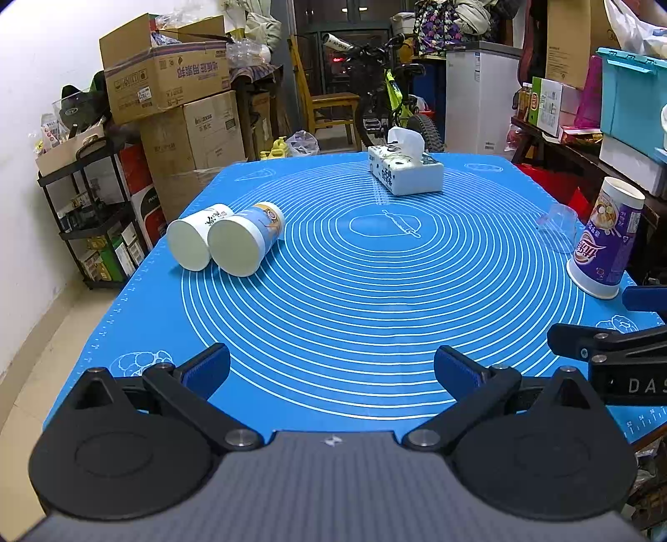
Nearer to camera: the point at column 465, row 27, or the point at column 361, row 9? Tell me briefly. Should be the point at column 465, row 27.
Which sits further from the lens, the point at column 144, row 198 or the point at column 315, row 387? Tell me briefly. The point at column 144, row 198, it's more distant.
camera to the point at column 415, row 236 distance pls
Tell me briefly. 38.6 cm or so.
How far does the point at column 335, row 399 lie from the point of view of this shot? Tell me briefly. Estimated at 21.9 cm.
